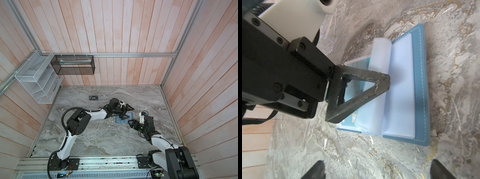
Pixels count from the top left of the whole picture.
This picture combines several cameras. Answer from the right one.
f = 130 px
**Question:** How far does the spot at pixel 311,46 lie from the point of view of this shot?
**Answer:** Looks like 14.7 cm.

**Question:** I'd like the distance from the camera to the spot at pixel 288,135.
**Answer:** It's about 44.8 cm away.

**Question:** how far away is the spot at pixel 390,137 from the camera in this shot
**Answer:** Estimated at 13.7 cm.

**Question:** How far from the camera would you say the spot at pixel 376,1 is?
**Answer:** It's about 21.1 cm away.

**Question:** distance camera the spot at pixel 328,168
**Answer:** I'd say 23.7 cm.

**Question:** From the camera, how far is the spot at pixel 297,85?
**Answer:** That's 13.8 cm.

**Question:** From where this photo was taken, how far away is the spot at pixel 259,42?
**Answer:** Around 11.6 cm.

